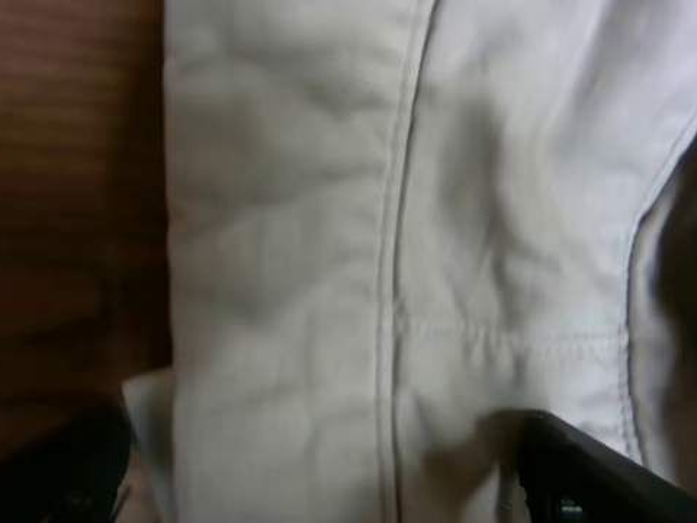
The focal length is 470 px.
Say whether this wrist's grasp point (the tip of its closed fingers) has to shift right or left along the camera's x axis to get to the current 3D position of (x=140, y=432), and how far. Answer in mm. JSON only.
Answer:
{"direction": "left", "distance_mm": 40}

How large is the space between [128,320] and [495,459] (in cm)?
8.1

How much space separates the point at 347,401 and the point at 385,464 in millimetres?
15

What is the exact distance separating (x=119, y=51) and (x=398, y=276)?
0.07 metres

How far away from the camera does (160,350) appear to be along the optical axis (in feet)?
0.33

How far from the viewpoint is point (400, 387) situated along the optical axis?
0.298 ft

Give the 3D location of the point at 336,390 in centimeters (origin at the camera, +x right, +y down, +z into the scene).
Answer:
(-0.2, 2.4, 8.7)

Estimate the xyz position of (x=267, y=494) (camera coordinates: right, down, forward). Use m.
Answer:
(-0.015, 0.043, 0.085)

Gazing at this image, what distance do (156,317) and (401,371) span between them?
0.05 m

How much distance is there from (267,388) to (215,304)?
18 mm

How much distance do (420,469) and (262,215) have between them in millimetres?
58

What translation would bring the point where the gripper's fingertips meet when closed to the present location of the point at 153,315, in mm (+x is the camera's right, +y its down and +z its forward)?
(-37, -22, 5)

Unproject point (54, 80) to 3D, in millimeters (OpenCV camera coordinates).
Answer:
(-60, -37, 93)

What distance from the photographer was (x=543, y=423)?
88 millimetres

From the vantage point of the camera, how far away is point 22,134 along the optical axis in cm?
9.2

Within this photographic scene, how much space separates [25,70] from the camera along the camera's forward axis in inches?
3.60

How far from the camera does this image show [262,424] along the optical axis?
0.275 feet

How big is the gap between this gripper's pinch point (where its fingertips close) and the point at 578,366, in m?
0.05

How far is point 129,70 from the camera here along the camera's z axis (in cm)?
9.7

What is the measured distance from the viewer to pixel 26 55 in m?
0.09

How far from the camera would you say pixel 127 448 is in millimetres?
94
